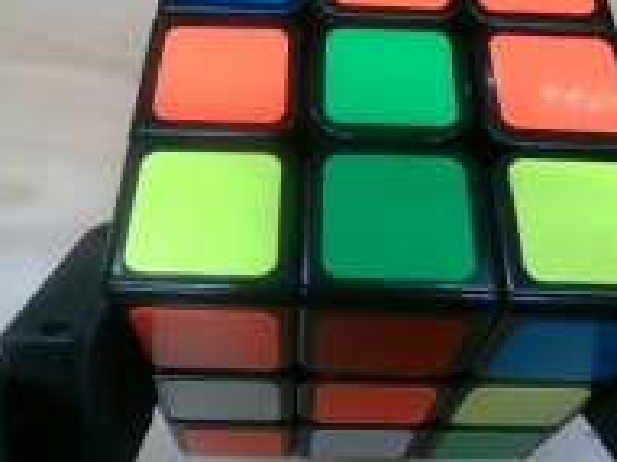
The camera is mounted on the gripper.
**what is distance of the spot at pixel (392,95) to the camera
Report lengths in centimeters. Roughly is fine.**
7 cm

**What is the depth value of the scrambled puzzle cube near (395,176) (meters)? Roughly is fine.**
0.07 m

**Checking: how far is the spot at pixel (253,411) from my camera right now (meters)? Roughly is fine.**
0.09 m

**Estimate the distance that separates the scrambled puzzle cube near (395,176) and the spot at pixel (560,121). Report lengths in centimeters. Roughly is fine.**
2 cm

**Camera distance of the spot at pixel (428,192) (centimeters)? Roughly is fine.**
7 cm

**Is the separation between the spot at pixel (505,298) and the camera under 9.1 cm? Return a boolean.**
True

